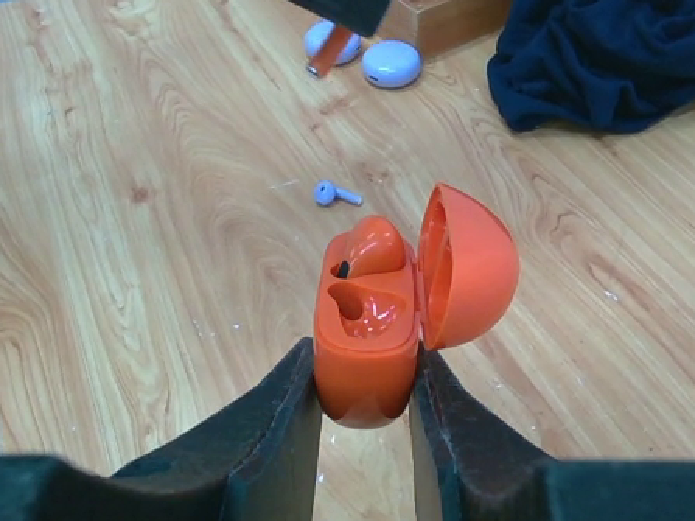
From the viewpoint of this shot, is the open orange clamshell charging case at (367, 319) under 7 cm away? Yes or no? No
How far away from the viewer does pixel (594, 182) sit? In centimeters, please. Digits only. 42.6
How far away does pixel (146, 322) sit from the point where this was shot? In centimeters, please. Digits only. 37.8
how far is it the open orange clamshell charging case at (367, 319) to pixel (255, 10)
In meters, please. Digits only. 0.558
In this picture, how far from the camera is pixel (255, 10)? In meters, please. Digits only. 0.605
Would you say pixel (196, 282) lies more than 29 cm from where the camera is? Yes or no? Yes
